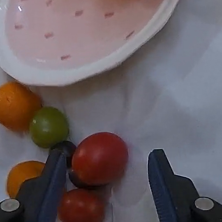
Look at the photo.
<question>I'm about to grab the green tomato at pixel (48, 126). How wide is it, in m?</question>
<answer>0.032</answer>
<question>Between the plate at pixel (56, 34) and the green tomato at pixel (48, 126), which is nearer the lens?</question>
<answer>green tomato</answer>
<question>So how far away from us is the red tomato at pixel (101, 159) in this picture, in m?</question>
<answer>0.143</answer>
